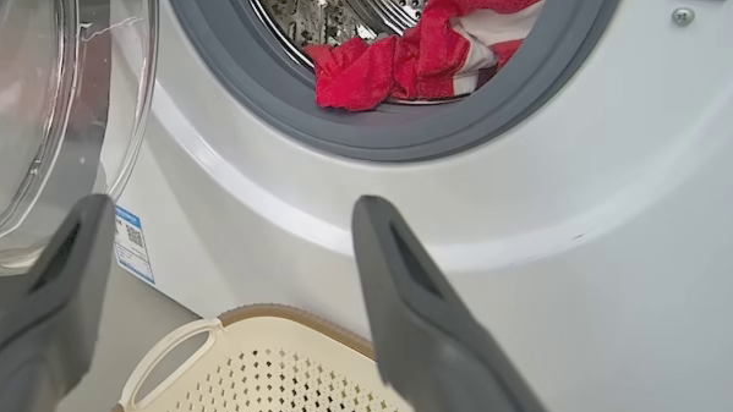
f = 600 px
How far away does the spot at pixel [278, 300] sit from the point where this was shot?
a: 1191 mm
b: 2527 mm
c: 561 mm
c
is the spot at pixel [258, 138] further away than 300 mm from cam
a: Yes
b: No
a
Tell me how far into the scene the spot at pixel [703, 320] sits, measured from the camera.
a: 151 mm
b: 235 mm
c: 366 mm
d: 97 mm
c
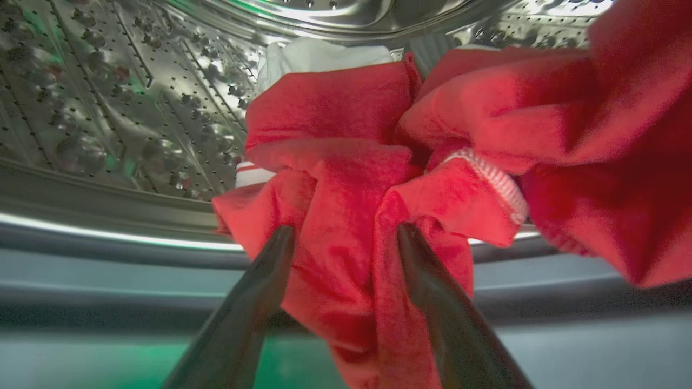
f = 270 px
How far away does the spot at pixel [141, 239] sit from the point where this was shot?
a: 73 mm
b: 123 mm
b
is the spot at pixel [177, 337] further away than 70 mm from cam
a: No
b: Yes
b
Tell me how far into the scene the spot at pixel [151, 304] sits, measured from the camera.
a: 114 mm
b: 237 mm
a
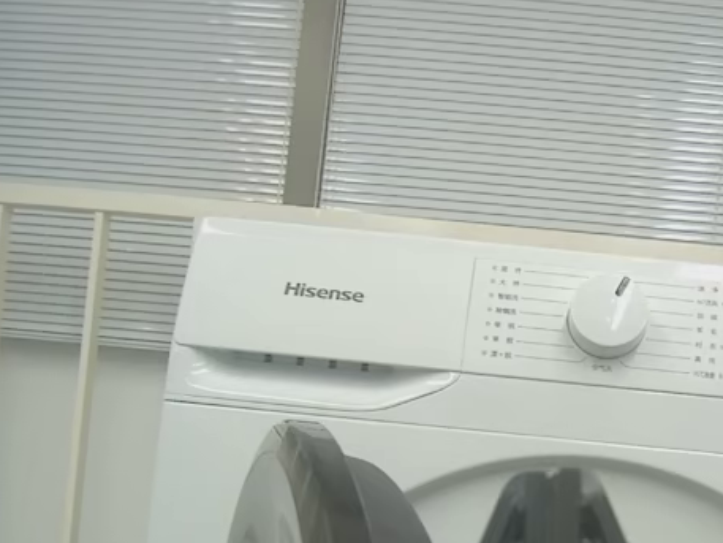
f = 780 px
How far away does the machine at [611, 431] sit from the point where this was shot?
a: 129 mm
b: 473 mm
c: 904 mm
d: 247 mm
b
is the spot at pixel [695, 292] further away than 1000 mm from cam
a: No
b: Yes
a
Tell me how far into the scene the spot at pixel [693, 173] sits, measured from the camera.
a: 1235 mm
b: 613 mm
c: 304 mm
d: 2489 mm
a
